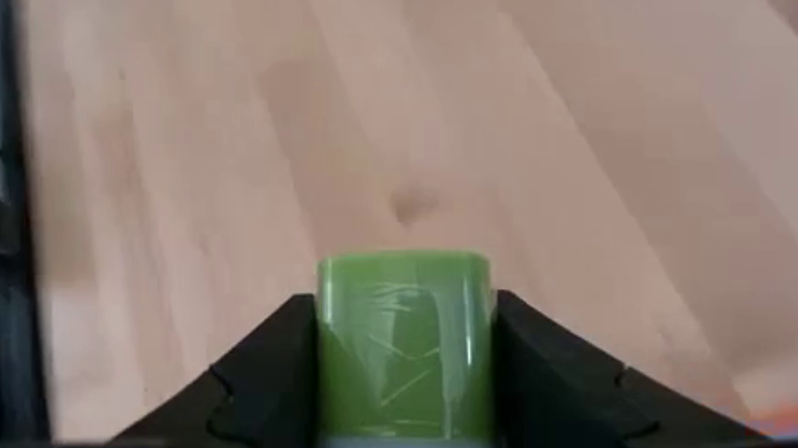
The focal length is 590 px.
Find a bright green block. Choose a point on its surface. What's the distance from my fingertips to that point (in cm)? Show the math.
Where the fingertips would meet: pixel (407, 322), depth: about 10.9 cm
Bright green block: pixel (407, 299), depth: about 8.6 cm
Ahead = object depth - fingertip depth = 8.6 - 10.9 = -2.3 cm
Right of the fingertips: about -0.2 cm
Down from the fingertips: about -0.7 cm
Total distance = sqrt(ahead^2 + right^2 + down^2) = sqrt((-2.3)^2 + (-0.2)^2 + (-0.7)^2) = 2.4 cm
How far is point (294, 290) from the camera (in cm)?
30.1
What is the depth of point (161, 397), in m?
0.313
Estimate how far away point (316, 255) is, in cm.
30.2
